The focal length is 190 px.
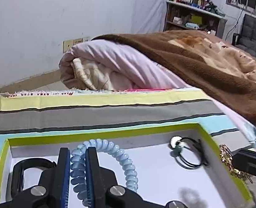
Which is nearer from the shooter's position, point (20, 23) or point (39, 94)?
point (39, 94)

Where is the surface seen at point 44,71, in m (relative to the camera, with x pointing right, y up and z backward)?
(-0.585, 0.241, -1.263)

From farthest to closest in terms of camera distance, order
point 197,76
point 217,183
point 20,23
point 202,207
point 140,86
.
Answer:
point 20,23
point 197,76
point 140,86
point 217,183
point 202,207

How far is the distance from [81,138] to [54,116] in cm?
8.6

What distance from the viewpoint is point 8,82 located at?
1.066 metres

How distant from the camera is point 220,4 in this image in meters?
2.099

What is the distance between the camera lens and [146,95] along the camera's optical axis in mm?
392

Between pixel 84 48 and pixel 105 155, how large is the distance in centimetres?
46.9

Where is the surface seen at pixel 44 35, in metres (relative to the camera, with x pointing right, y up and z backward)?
(-0.533, 0.466, -1.132)

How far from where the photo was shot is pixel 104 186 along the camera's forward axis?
0.078 m

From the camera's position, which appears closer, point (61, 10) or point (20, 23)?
point (20, 23)

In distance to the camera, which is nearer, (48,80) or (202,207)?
(202,207)

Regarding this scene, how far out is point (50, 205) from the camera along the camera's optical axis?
64 millimetres

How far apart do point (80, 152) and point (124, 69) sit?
46.9cm

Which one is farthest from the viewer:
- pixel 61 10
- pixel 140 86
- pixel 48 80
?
pixel 48 80

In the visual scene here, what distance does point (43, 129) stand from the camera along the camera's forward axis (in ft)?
0.851

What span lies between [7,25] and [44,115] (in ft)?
3.118

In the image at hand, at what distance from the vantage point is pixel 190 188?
225 mm

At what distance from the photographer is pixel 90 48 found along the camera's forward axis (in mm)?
611

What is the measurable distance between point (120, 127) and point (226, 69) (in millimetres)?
653

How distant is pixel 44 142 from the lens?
0.211 meters

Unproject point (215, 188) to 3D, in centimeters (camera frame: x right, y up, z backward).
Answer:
(12.8, -11.2, -23.0)

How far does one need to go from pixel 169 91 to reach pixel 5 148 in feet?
1.132
